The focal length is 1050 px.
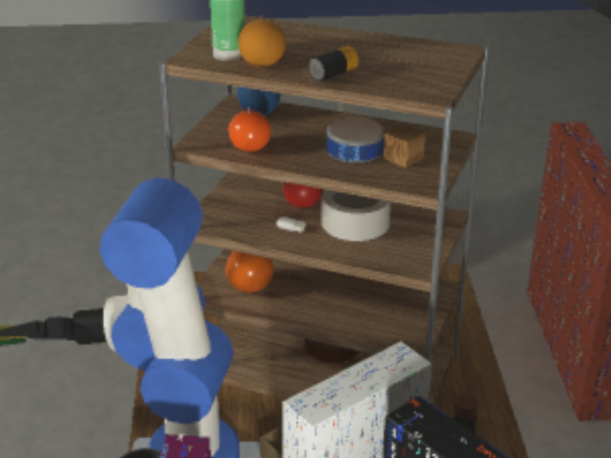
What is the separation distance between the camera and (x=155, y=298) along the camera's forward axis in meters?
1.399

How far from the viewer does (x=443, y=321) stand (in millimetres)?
1652

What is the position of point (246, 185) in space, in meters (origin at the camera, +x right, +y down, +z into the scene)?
(-0.098, -0.072, 1.740)

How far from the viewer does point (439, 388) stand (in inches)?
68.24

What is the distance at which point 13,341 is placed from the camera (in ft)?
5.031

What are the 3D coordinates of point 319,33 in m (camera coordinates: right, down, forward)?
(0.020, -0.289, 1.572)

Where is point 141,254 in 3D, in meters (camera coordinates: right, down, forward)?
(-0.211, 0.033, 1.343)

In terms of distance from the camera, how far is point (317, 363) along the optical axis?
1.776m

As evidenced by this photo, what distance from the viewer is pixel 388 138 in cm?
150.6

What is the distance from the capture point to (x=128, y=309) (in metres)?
1.463

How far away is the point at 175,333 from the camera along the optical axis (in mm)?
1426

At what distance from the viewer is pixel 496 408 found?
1.708 metres
